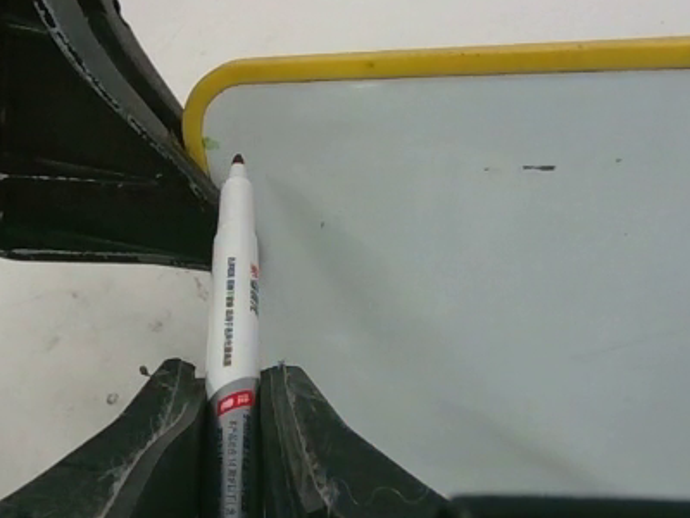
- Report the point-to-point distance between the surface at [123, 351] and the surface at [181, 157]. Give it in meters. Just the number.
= 0.227
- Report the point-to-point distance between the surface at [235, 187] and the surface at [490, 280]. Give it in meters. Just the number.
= 0.074
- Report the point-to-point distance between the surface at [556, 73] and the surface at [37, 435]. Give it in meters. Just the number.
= 0.324
